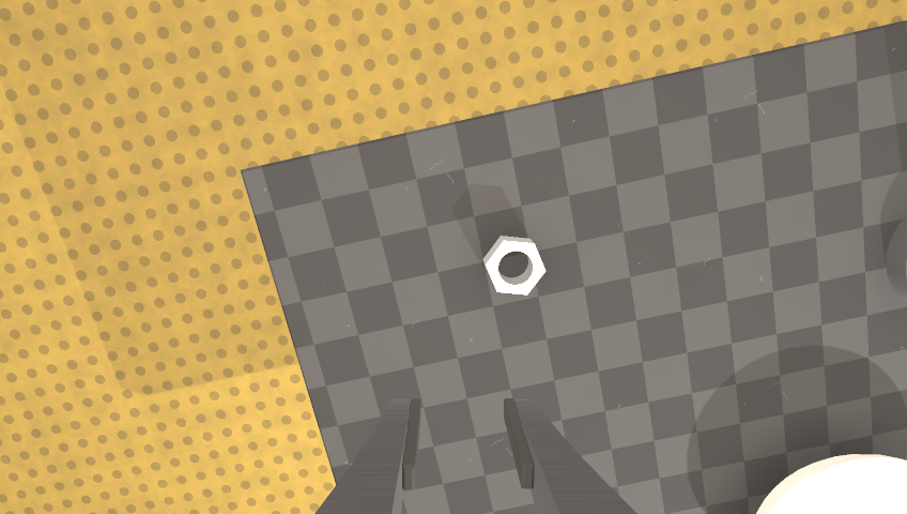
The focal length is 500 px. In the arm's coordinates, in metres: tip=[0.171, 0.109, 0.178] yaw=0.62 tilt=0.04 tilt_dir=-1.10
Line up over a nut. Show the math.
Nut: at (520, 281)
Going straight down, the gripper lands at: (450, 228)
Offset right in the picture ≈ 0.052 m
Offset up in the picture ≈ -0.037 m
Picture right, in the arm's axes = (cos(yaw), sin(yaw)) = (cos(0.62), sin(0.62)) = (0.814, 0.581)
Picture up, in the arm's axes = (-sin(yaw), cos(yaw)) = (-0.581, 0.814)
Move = offset right × picture right + offset up × picture up = 0.052 × (0.814, 0.581) + (-0.037) × (-0.581, 0.814) = (0.064, 0.000) m
Target = tip + move = (0.171, 0.109) + (0.064, 0.000) = (0.235, 0.109) m
Length of the move = √(0.064² + 0.000²) = 0.064 m
Lined up before moving (within 0.02 m)? 0.064 ≥ 0.02, so no
